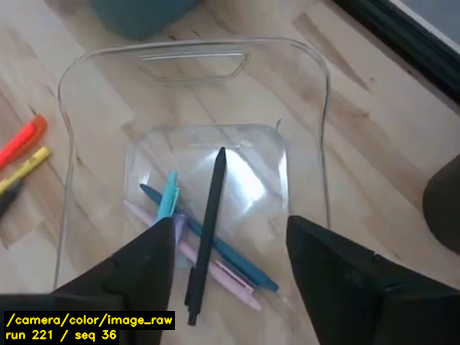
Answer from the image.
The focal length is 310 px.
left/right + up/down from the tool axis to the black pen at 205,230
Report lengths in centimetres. 0.7 to the left, 8.3 down
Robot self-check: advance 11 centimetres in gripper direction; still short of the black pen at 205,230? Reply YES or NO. YES
